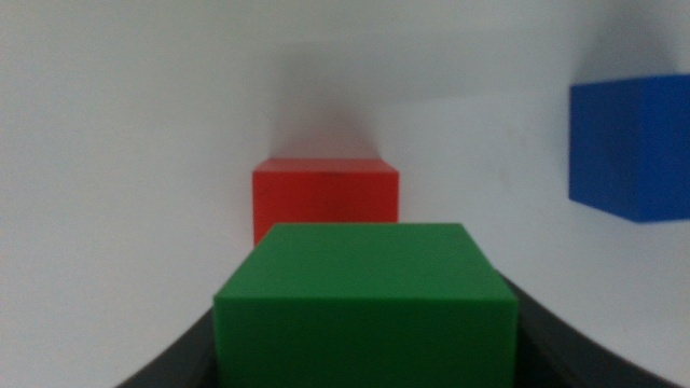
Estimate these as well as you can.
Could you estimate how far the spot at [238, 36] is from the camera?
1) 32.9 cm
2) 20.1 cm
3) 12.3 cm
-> 2
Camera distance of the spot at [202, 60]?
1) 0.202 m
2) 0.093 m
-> 1
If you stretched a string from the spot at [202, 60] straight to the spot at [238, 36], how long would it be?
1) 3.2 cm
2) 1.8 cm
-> 2
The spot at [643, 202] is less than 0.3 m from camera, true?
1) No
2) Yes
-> 2
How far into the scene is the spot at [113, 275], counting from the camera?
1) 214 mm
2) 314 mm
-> 1
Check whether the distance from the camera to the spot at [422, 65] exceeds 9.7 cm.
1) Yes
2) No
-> 1
